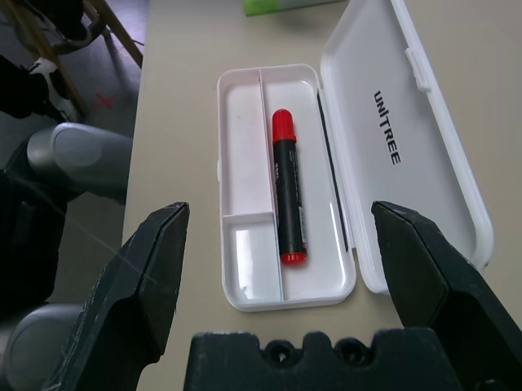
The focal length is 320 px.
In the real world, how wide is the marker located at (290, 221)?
Roughly 16 millimetres.
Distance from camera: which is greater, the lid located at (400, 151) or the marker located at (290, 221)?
The marker.
